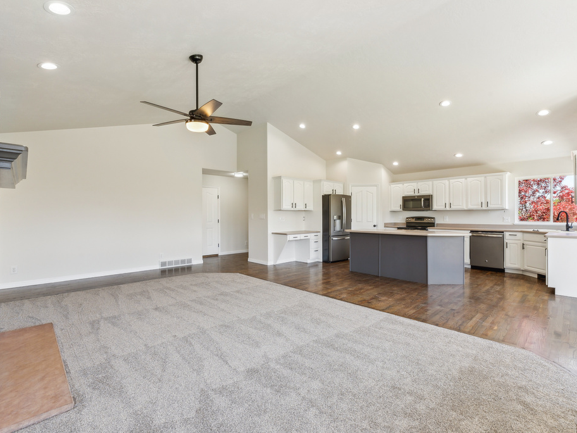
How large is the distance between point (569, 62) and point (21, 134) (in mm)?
7898

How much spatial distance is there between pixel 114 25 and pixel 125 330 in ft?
9.50

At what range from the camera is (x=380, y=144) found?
6.80m

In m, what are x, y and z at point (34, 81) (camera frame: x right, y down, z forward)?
(-2.85, -1.50, 3.32)

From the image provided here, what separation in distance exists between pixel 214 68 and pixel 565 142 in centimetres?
614

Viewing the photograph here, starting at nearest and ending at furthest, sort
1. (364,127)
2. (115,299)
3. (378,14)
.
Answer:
(378,14) → (115,299) → (364,127)

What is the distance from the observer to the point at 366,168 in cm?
807

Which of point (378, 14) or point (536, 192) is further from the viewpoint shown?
point (536, 192)

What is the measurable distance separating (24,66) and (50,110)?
1458 mm

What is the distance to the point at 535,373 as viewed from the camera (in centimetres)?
226

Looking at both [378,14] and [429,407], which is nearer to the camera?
[429,407]

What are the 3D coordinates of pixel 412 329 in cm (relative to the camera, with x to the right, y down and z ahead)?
(125, 114, 308)

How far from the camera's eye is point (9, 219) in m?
4.84

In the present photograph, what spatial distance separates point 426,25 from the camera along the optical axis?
3.62m

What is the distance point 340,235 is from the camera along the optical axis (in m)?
7.54

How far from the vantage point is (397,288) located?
479 centimetres

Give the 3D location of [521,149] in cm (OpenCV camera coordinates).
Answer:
(455, -131, 601)

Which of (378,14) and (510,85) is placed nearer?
(378,14)

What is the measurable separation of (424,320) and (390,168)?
5497 millimetres

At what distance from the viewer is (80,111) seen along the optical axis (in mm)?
4572

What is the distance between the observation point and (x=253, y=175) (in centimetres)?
740

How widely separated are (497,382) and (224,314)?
2.60 m

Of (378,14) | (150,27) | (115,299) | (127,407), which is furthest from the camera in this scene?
(115,299)
